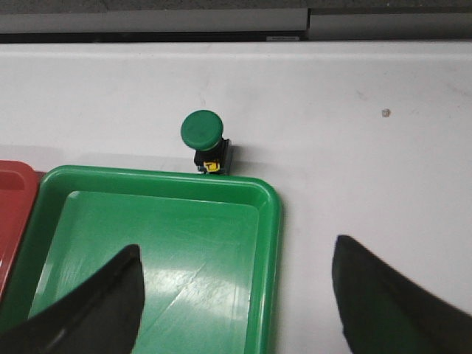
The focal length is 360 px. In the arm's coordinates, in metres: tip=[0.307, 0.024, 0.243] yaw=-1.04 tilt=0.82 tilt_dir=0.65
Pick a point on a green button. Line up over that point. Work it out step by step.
Green button: at (202, 128)
Spot straight below the gripper: (275, 316)
Gap right in the picture: about -0.050 m
Gap up in the picture: about 0.146 m
Picture right, in the arm's axes = (cos(yaw), sin(yaw)) = (cos(-1.04), sin(-1.04)) = (0.506, -0.862)
Picture up, in the arm's axes = (-sin(yaw), cos(yaw)) = (0.862, 0.506)
Move = gap right * picture right + gap up * picture up = -0.050 * (0.506, -0.862) + 0.146 * (0.862, 0.506) = (0.101, 0.117) m
Goal = tip + move = (0.307, 0.024) + (0.101, 0.117) = (0.408, 0.141) m
Distance to move = sqrt(0.101^2 + 0.117^2) = 0.155 m
Lined up already (within 0.02 m)? 0.155 >= 0.02, so no
